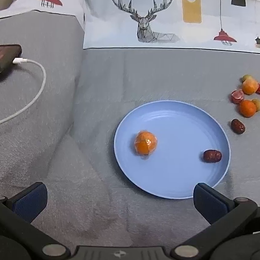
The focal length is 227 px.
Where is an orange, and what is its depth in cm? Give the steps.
Location: (145, 143)
Edge pixels: (145, 130), (145, 155)
Size in the image = 155 − 130 = 25 px
Actual size ≈ 4.0 cm
Distance = focal length × actual size / size in the image = 227 × 4.0 / 25 = 36.3 cm
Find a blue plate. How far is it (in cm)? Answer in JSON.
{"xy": [176, 185], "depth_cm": 34.4}
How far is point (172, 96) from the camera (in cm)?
47.6
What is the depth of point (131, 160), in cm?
37.3
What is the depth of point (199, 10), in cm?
61.7
